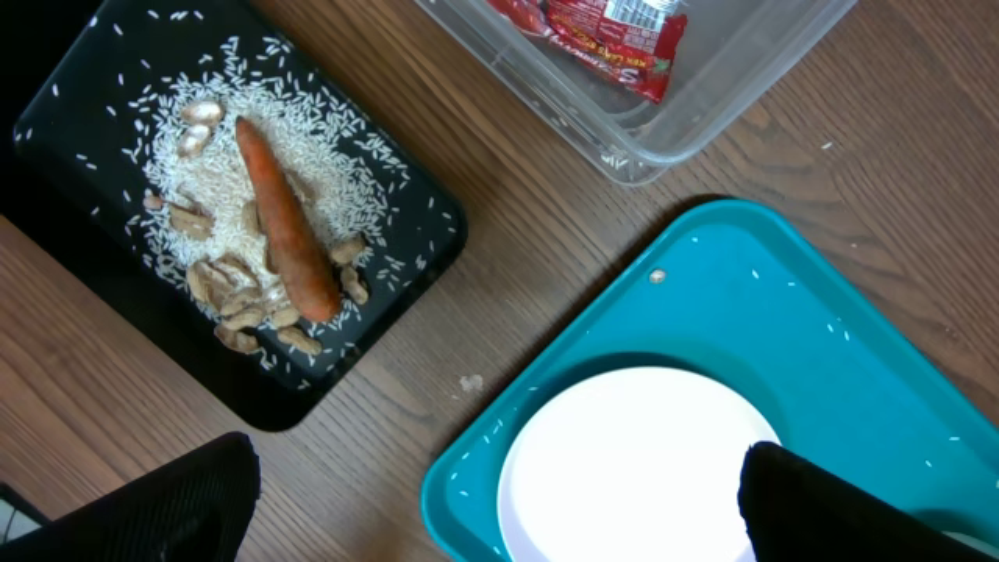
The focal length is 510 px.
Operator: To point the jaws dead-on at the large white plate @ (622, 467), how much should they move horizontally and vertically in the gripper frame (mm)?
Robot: 80 to the right / 183 down
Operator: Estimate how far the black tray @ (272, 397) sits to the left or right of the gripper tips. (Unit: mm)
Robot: 150 to the left
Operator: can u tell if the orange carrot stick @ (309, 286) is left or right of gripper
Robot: left
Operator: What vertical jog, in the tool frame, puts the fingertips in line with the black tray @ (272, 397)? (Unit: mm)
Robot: 141 down
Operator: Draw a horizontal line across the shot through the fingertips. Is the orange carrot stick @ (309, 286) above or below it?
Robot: above
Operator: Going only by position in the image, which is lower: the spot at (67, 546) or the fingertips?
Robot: the spot at (67, 546)
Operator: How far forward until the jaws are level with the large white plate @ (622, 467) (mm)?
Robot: 175
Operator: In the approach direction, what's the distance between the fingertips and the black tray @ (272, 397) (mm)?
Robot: 193
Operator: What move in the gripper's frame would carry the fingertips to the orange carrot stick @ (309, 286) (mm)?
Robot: 113 to the left / 62 down / 198 forward
